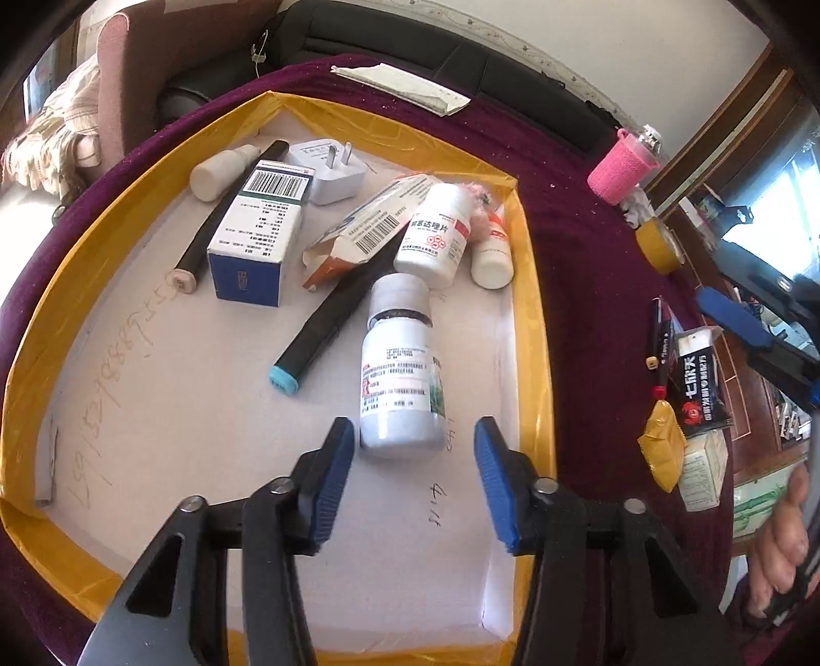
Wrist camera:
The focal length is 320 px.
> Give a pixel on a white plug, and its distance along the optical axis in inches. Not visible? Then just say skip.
column 328, row 171, 6.6in
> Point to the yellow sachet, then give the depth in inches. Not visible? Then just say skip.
column 663, row 445, 7.1in
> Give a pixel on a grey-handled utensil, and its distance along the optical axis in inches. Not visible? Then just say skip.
skip
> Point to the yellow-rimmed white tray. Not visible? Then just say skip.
column 533, row 307
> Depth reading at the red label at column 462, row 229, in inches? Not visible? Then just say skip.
6.4in
